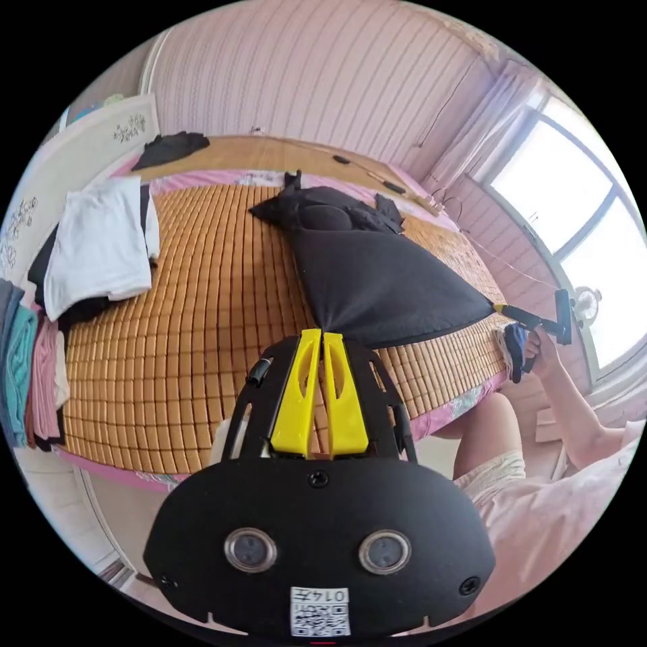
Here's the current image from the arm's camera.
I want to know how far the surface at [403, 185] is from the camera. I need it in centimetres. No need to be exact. It's about 100 centimetres away.
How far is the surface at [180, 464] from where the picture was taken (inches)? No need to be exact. The camera is 7 inches from the surface at [180, 464].
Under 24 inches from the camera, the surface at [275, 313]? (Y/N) Y.
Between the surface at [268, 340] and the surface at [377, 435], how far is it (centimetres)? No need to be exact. I get 27 centimetres.
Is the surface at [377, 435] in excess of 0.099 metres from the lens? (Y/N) N.
